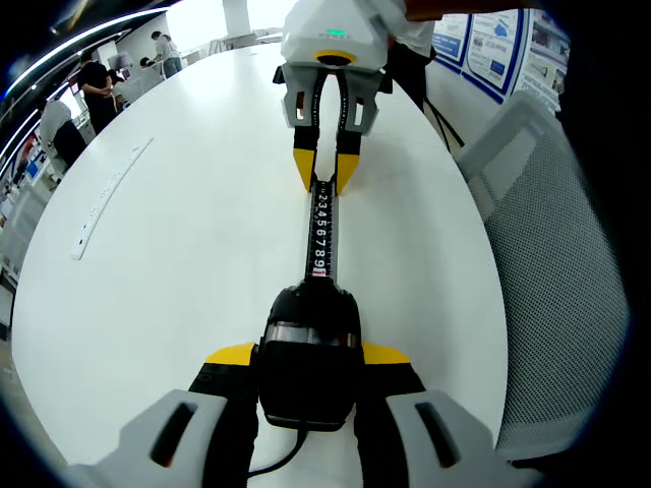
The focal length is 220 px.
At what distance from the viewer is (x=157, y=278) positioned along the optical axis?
0.173 meters

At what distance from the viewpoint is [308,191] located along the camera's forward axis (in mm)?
222

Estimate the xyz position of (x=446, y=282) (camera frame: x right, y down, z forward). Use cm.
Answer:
(12.3, 3.3, 17.7)

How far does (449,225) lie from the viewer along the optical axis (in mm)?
209

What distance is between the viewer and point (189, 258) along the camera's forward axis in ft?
0.604

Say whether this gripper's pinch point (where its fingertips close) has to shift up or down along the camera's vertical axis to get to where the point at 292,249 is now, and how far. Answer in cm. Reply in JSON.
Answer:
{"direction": "up", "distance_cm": 5.7}

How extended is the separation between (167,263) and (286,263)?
0.127 meters

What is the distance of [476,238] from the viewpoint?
7.93 inches

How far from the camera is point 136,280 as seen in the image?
17.0cm

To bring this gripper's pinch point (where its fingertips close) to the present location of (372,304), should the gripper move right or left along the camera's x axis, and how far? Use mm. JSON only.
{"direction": "right", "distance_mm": 42}

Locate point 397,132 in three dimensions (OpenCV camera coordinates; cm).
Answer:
(13.1, -18.8, 29.8)

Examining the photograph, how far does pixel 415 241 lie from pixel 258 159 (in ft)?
0.695

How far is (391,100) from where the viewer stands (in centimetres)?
37.6

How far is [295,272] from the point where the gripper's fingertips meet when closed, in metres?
0.077

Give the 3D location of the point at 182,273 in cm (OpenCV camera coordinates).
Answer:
(-12.9, 2.5, 17.7)

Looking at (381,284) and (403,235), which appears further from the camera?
(403,235)

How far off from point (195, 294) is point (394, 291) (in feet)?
0.573

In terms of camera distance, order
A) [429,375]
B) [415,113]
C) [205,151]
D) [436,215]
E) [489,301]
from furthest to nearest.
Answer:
[415,113] → [205,151] → [436,215] → [489,301] → [429,375]

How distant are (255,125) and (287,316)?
327 millimetres

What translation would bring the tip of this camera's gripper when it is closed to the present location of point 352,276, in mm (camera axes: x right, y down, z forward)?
(26, -34, 64)

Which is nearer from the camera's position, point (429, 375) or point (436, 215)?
point (429, 375)

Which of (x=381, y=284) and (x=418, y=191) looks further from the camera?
(x=418, y=191)

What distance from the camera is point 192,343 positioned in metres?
0.146

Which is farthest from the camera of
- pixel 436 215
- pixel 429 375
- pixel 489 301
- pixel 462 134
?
pixel 462 134

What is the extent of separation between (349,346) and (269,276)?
11.4 centimetres

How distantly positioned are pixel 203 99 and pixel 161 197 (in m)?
0.378

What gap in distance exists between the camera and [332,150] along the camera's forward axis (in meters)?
0.263
